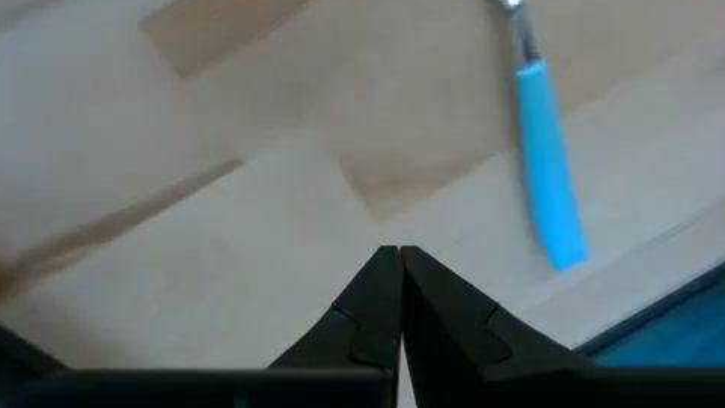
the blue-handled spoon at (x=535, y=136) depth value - 15.9 centimetres.
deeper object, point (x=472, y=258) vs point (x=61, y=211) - Point (x=472, y=258).
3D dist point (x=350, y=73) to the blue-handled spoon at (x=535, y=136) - 6.7 centimetres.
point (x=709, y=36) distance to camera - 17.0 centimetres.
